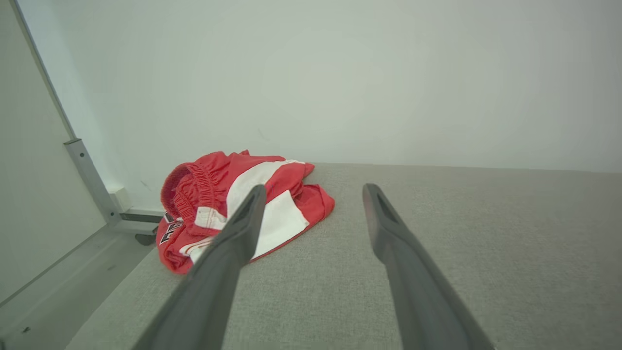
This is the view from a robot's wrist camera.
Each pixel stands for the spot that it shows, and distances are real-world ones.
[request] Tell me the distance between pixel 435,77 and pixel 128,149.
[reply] 95.7 cm.
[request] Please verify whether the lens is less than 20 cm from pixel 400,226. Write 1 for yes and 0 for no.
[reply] 1
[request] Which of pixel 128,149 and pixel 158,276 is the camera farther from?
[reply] Pixel 128,149.
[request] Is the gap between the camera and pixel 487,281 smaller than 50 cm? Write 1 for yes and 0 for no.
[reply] 1
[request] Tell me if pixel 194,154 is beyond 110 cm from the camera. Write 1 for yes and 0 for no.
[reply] 0
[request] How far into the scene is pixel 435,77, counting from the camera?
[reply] 55.0 cm.
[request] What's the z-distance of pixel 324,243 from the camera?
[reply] 28.5 cm.
